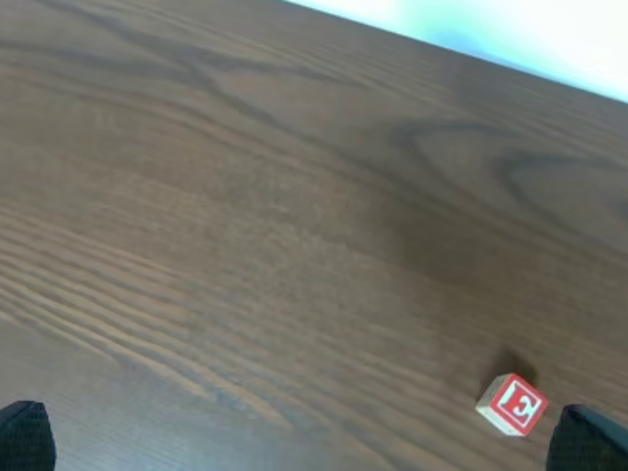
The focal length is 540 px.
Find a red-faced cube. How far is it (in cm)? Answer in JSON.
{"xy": [513, 405], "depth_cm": 36.0}
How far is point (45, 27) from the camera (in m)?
0.49
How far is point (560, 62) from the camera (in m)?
0.48
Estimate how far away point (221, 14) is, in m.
0.50
